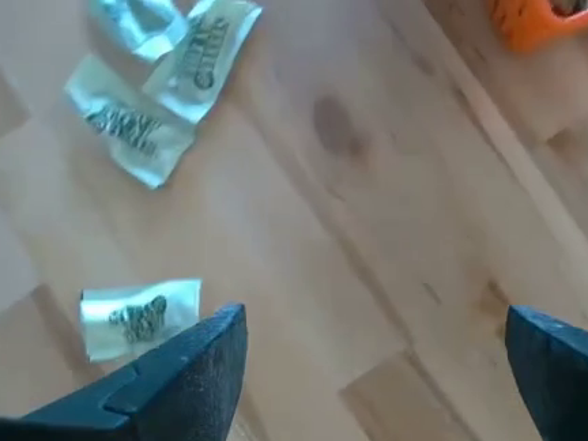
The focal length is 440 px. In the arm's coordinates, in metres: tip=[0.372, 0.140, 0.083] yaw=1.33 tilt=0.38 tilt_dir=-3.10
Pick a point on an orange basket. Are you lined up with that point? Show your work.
Orange basket: at (528, 21)
Going straight down, the gripper lands at: (384, 288)
Offset right in the image ≈ 0.052 m
Offset up in the image ≈ 0.101 m
Image right, in the arm's axes = (cos(yaw), sin(yaw)) = (cos(1.33), sin(1.33)) = (0.238, 0.971)
Image up, in the arm's axes = (-sin(yaw), cos(yaw)) = (-0.971, 0.238)
Move = offset right × image right + offset up × image up = 0.052 × (0.238, 0.971) + 0.101 × (-0.971, 0.238) = (-0.086, 0.075) m
Goal = tip + move = (0.372, 0.140) + (-0.086, 0.075) = (0.286, 0.215) m
Length of the move = √((-0.086)² + 0.075²) = 0.114 m
Lined up (within 0.02 m)? 0.114 ≥ 0.02, so no
